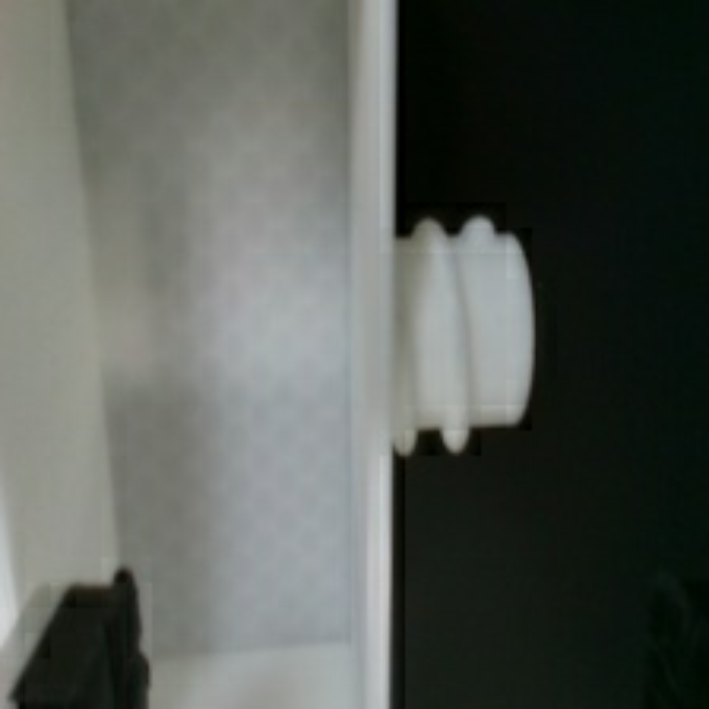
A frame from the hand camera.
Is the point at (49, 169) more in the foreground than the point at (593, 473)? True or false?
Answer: true
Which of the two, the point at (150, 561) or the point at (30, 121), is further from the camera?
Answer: point at (150, 561)
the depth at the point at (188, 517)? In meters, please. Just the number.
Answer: 0.127
